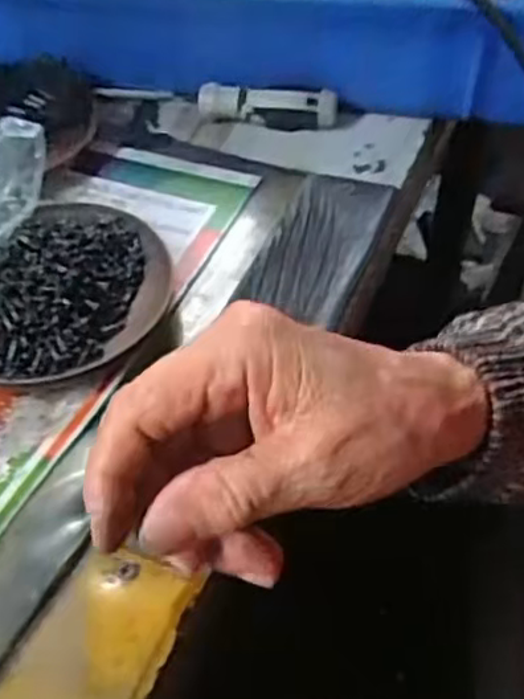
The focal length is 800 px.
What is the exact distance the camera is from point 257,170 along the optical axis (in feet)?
1.477

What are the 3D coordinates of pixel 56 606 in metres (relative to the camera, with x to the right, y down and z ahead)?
(-0.072, 0.090, 0.272)

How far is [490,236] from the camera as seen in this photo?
1308 mm

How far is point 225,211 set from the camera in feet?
1.363

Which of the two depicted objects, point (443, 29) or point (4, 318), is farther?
point (443, 29)

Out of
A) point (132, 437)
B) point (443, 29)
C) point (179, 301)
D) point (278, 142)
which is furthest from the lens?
point (278, 142)

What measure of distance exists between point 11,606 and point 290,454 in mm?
119

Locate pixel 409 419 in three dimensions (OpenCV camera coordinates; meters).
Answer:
(0.044, 0.021, 0.243)

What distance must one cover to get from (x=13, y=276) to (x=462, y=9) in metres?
0.251

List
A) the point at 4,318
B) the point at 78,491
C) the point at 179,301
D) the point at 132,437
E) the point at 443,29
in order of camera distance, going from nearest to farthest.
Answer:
the point at 132,437
the point at 78,491
the point at 4,318
the point at 179,301
the point at 443,29

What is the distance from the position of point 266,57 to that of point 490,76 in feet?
0.386

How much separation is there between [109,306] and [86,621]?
0.145m

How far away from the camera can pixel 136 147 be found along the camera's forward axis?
468 millimetres

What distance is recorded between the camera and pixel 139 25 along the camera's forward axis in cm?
46.8

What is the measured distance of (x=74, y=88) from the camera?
500 millimetres

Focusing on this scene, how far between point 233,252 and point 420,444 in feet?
0.601

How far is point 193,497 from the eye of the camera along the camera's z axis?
22.5 centimetres

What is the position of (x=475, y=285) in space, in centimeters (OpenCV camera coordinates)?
(30.2, -8.8, 117.7)

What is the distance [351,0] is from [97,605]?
1.043 ft

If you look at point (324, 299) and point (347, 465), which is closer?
point (347, 465)

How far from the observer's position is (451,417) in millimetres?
252

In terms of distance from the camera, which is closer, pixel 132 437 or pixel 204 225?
pixel 132 437

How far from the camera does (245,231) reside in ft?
1.344
